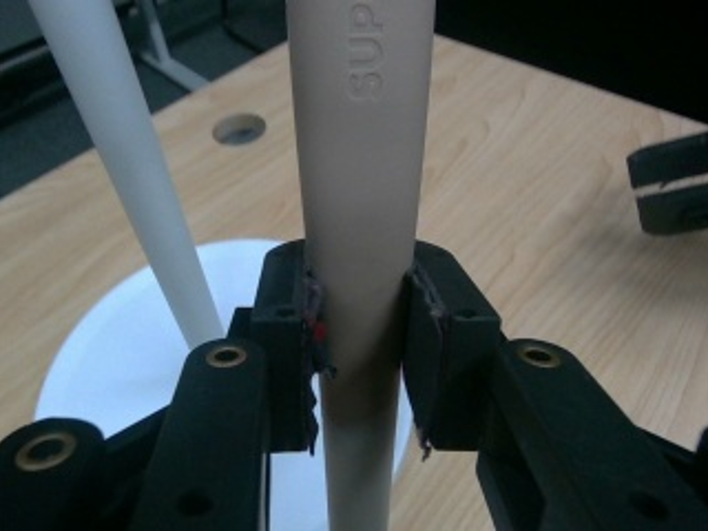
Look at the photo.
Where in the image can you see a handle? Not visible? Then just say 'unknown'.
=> (361, 133)
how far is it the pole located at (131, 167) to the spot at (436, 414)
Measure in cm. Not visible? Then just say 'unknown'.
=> 12.6 cm
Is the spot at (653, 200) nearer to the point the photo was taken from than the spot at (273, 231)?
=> yes
